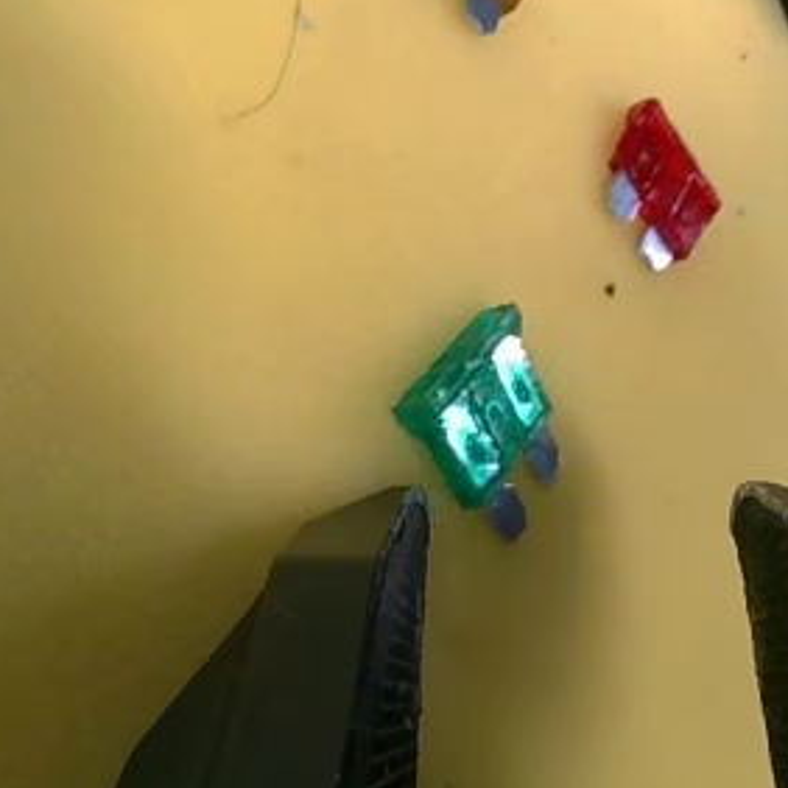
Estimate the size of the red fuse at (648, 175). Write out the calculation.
True size ≈ 1.8 cm
Edges: (621, 133), (693, 246)
Size in the image = √((693 − 621)² + (246 − 133)²) = 134 px
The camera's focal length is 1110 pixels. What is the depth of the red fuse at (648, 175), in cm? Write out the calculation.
Depth = focal length × true size ÷ size in the image = 1110 × 1.8 ÷ 134 = 14.9 cm
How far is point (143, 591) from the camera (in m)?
0.08
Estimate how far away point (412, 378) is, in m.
0.11
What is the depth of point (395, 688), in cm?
7.5
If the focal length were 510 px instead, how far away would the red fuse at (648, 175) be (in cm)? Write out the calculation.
Depth = focal length × true size ÷ size in the image = 510 × 1.8 ÷ 134 = 6.9 cm
